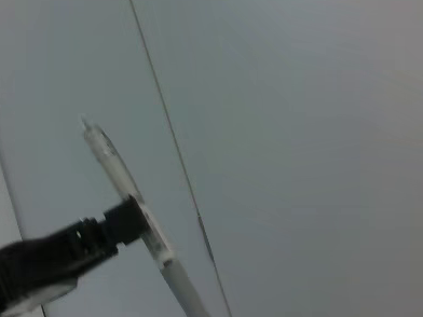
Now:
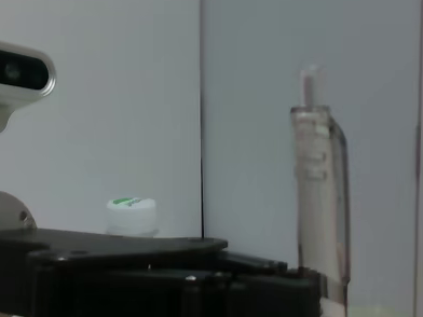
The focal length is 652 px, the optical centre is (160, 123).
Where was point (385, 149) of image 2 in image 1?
[182, 244]
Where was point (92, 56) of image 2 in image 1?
out of view
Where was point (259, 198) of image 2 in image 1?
out of view
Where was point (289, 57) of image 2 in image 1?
[88, 190]
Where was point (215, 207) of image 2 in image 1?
out of view
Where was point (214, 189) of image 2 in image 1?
out of view
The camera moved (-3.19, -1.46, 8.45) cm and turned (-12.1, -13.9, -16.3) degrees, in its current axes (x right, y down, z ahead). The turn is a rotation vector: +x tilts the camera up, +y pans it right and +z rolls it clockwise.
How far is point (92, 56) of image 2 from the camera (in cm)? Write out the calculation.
In image 1: out of view, so can't triangulate
Depth by eye ≈ 82.8 cm
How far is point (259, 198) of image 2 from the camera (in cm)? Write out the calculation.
In image 1: out of view, so can't triangulate
Depth by eye ≈ 79.7 cm
